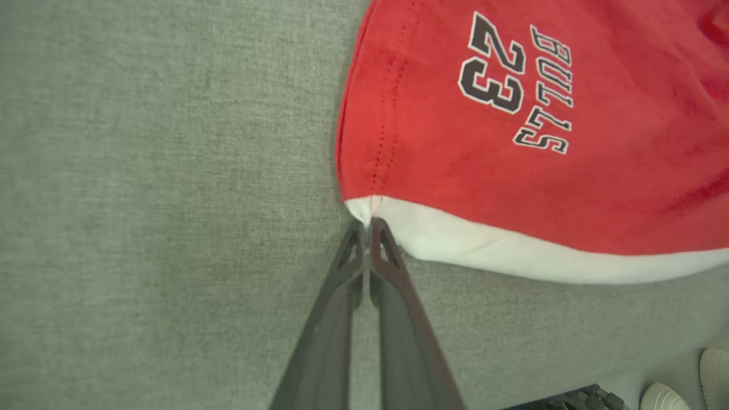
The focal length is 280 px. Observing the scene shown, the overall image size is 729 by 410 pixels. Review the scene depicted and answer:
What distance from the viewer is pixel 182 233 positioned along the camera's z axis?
85 mm

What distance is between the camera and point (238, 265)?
0.294 ft

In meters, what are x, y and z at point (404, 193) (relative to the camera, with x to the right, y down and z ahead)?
(0.016, -0.002, 0.104)

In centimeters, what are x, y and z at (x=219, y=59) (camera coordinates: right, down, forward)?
(-4.7, -4.6, 9.0)

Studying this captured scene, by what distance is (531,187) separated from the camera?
0.117 metres

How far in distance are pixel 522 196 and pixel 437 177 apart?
41 mm

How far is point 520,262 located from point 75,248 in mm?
154

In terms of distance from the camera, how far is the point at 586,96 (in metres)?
0.133

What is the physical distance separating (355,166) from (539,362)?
124 millimetres

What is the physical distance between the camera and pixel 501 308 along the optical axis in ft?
0.387

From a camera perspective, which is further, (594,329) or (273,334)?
(594,329)

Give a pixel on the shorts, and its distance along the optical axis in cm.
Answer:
(513, 142), 11.7 cm

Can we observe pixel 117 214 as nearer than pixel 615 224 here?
Yes

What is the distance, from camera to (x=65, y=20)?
0.081 metres

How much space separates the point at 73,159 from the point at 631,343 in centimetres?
25.8

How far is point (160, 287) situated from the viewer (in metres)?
0.084

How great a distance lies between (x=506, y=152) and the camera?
0.115m

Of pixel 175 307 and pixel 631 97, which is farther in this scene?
pixel 631 97
